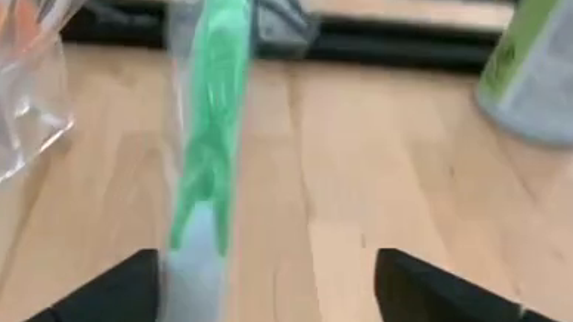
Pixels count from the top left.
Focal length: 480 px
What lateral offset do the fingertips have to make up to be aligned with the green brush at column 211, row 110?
Left: 1.2 centimetres.
